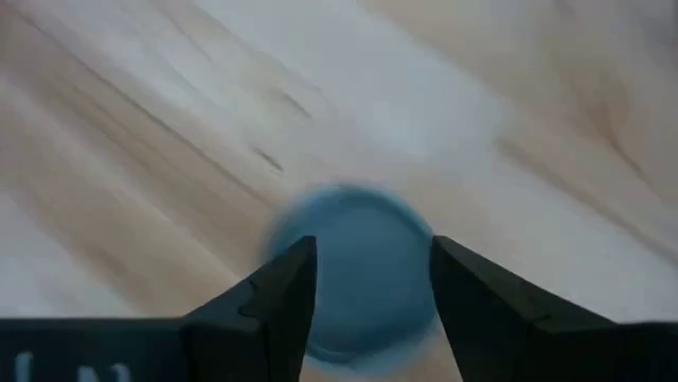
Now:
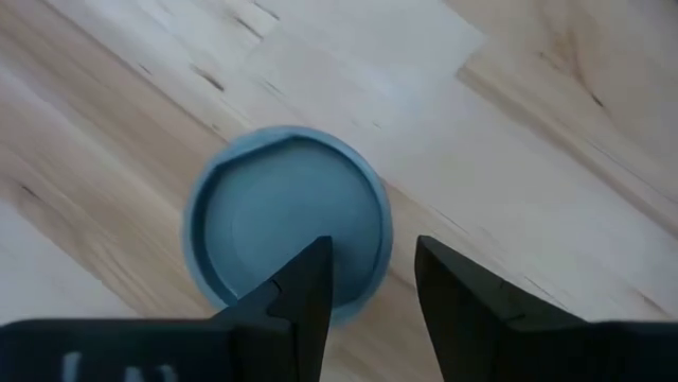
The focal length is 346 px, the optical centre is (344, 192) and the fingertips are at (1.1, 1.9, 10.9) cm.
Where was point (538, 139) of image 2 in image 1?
[573, 202]
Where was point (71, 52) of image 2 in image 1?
[136, 132]
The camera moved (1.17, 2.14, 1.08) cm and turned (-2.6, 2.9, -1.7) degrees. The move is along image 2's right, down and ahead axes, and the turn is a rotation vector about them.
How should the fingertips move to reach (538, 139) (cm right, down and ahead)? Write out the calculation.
In image 1: (573, 202)
Lens distortion: small
With the camera's turn undone = (573, 202) rotated by (2.6, -2.9, 1.7) degrees = (548, 193)
Shift in y = 193 − 139 = 54 px
Pixels from centre = 193 − 192 = 1 px
Depth = (focal length × move down − pixels from centre × move ahead) / shift = (346 × 2.14 − 1 × 1.08) / 54 = (740.44 − 1.08) / 54 = 739.36 / 54 = 13.7 cm
Right of the camera = (x − centre x) × depth / focal length = (538 − 344) × 13.7 / 346 = 7.7 cm
Down from the camera = (y − centre y) × depth / focal length = (139 − 192) × 13.7 / 346 = -2.1 cm
Offset = (right, down, depth) − fingertips = (7.7, -2.1, 13.7) − (1.1, 1.9, 10.9) = (6.6, -4.0, 2.8) cm
Between the fingers? no
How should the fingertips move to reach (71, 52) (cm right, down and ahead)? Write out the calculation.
In image 1: (136, 132)
Lens distortion: small
With the camera's turn undone = (136, 132) rotated by (2.6, -2.9, 1.7) degrees = (111, 107)
Shift in y = 107 − 52 = 55 px
Pixels from centre = 107 − 192 = -85 px
Depth = (focal length × move down − pixels from centre × move ahead) / shift = (346 × 2.14 − (-85) × 1.08) / 55 = (740.44 − (-91.8)) / 55 = 832.24 / 55 = 15.1 cm
Right of the camera ≈ -12.1 cm
Down from the camera ≈ -6.2 cm
Offset = (right, down, depth) − fingertips = (-12.1, -6.2, 15.1) − (1.1, 1.9, 10.9) = (-13.2, -8.1, 4.2) cm
Between the fingers? no
